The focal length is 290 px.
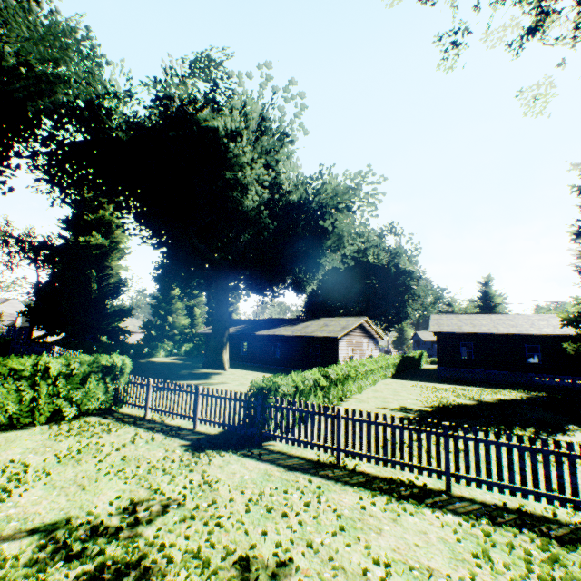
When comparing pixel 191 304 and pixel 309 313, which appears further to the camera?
pixel 309 313

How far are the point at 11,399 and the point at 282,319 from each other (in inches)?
1185

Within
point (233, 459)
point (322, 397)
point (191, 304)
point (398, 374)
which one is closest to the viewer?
point (233, 459)

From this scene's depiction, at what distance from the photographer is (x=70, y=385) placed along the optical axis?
1001 cm

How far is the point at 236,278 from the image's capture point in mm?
33000

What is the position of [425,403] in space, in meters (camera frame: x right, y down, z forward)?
(7.33, 6.15, 15.80)

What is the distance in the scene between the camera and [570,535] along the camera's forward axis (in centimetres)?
500

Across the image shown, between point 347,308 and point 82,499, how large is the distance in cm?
4423

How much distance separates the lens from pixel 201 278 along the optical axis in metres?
32.8

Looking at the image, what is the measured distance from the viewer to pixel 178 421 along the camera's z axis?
10.5 meters

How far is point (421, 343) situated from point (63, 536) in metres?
78.7

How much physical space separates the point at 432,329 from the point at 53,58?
34.2 metres

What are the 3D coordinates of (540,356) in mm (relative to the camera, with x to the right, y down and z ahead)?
(21792, 5735, 25312)

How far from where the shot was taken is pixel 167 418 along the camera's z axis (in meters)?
10.9

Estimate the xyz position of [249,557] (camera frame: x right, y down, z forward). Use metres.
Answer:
(-0.58, 3.75, 4.07)

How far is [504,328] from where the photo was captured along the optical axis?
88.2 feet

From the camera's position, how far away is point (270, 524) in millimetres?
4938

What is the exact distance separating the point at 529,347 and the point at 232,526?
40.6 metres

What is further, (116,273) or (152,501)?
(116,273)

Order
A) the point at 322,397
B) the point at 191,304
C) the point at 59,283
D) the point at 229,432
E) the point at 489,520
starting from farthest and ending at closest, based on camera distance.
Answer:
1. the point at 191,304
2. the point at 59,283
3. the point at 322,397
4. the point at 229,432
5. the point at 489,520

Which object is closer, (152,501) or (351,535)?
(351,535)

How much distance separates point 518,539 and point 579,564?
0.72 meters

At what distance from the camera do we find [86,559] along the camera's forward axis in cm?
393
